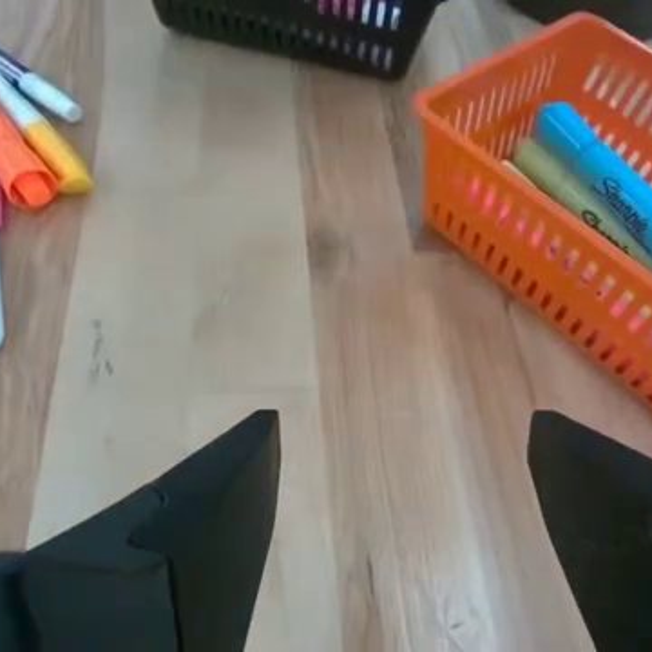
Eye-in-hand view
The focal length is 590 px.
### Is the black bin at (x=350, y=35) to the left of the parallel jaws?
Yep.

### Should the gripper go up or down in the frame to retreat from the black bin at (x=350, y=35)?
down

